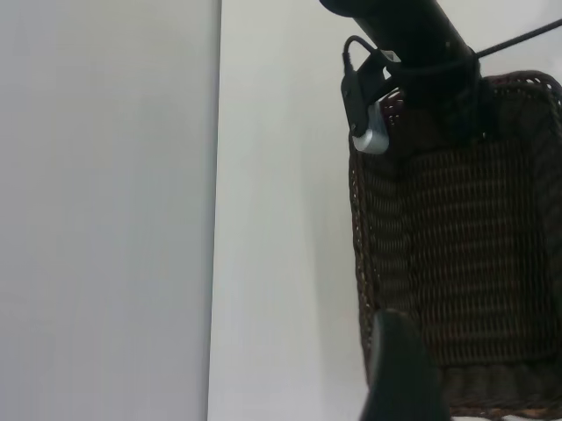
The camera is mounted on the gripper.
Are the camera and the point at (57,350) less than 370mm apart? Nope.
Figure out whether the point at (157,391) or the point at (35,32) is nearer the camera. The point at (35,32).
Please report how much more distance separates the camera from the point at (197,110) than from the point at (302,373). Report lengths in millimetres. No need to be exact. 103mm.
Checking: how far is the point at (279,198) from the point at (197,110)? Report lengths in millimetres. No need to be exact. 169mm.
